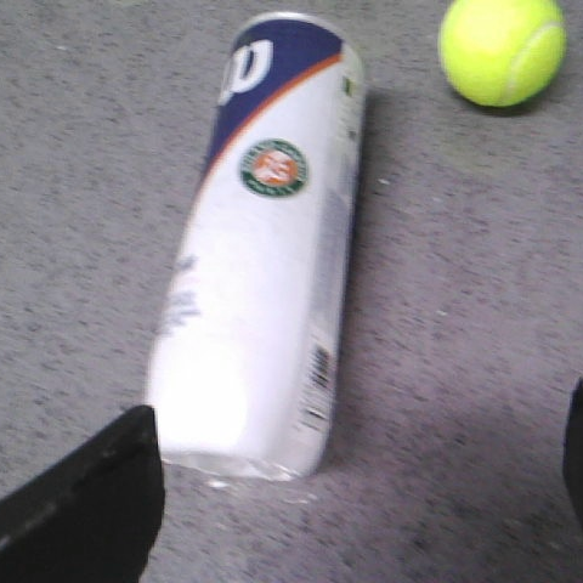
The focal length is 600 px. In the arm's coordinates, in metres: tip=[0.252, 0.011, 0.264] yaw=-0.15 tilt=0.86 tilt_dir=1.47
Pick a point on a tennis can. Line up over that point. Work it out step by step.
Tennis can: pixel (247, 345)
Where the gripper would land: (392, 532)
Offset right in the image ≈ -0.049 m
Offset up in the image ≈ 0.057 m
Image right, in the arm's axes = (cos(yaw), sin(yaw)) = (cos(-0.15), sin(-0.15)) = (0.989, -0.149)
Image up, in the arm's axes = (-sin(yaw), cos(yaw)) = (0.149, 0.989)
Move = offset right × image right + offset up × image up = -0.049 × (0.989, -0.149) + 0.057 × (0.149, 0.989) = (-0.040, 0.064) m
New position = tip + move = (0.252, 0.011) + (-0.040, 0.064) = (0.212, 0.075) m
Distance to move = √((-0.040)² + 0.064²) = 0.075 m
Lined up already (within 0.02 m)? 0.075 ≥ 0.02, so no
